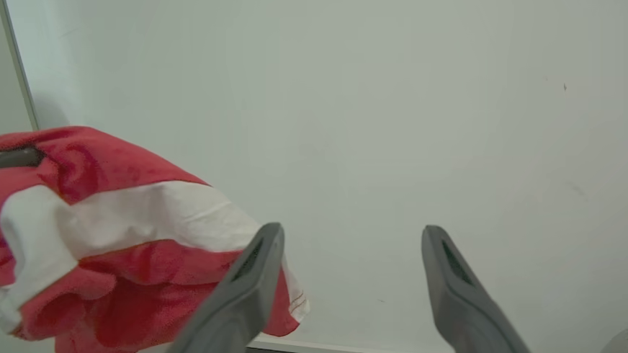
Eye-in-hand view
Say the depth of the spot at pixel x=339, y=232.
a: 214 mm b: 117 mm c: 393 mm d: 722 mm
d: 722 mm
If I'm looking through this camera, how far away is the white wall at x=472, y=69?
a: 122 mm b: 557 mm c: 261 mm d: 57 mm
b: 557 mm
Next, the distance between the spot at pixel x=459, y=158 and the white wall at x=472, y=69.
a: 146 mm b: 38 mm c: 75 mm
a: 146 mm
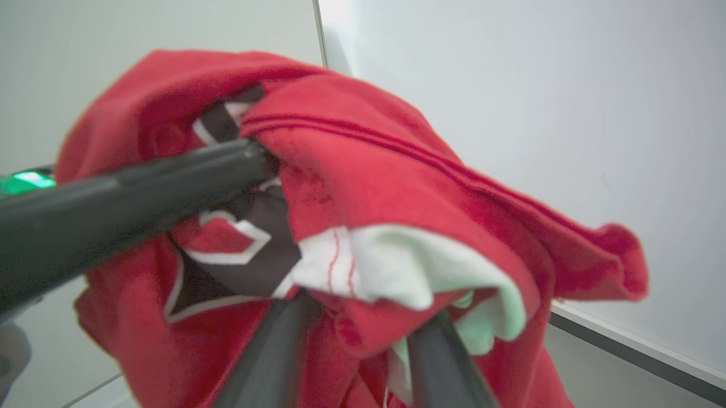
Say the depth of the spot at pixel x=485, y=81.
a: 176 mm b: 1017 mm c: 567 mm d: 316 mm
c: 567 mm
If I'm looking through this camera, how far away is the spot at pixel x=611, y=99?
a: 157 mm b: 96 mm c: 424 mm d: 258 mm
c: 424 mm
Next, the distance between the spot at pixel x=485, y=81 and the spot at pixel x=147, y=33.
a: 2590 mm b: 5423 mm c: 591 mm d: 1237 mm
c: 591 mm
